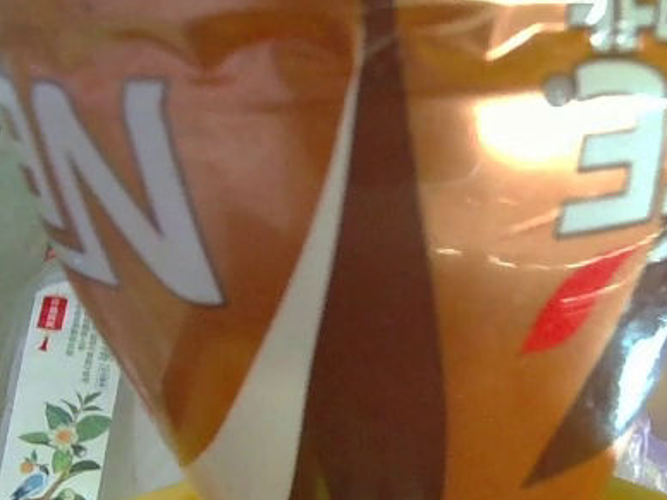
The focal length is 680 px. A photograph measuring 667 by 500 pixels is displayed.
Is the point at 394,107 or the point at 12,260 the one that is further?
the point at 12,260

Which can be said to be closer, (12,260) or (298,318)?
(298,318)

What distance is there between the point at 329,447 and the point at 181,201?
0.02 metres

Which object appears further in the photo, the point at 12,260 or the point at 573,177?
the point at 12,260

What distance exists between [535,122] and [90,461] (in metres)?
0.30

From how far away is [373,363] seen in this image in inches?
1.95

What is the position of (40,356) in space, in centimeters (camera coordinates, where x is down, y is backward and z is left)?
(4.8, -31.7, 13.1)

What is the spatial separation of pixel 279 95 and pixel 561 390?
32mm

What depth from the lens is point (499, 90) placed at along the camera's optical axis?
4.3 centimetres

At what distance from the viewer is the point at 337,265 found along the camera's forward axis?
0.155 ft

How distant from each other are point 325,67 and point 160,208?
0.65 inches

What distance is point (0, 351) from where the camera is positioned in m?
0.33

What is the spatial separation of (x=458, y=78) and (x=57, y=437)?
0.30 metres

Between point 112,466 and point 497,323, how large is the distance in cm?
29.6

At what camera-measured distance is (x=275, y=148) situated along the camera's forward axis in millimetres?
46

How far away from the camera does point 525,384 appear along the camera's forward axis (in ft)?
0.17

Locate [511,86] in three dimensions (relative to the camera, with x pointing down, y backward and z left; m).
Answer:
(-0.011, -0.043, -0.012)

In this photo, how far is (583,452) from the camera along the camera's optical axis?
5.7 centimetres

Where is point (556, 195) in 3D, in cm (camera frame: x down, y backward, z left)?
(-0.4, -4.7, -1.6)

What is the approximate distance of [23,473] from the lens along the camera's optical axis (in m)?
0.29

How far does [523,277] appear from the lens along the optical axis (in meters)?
0.05
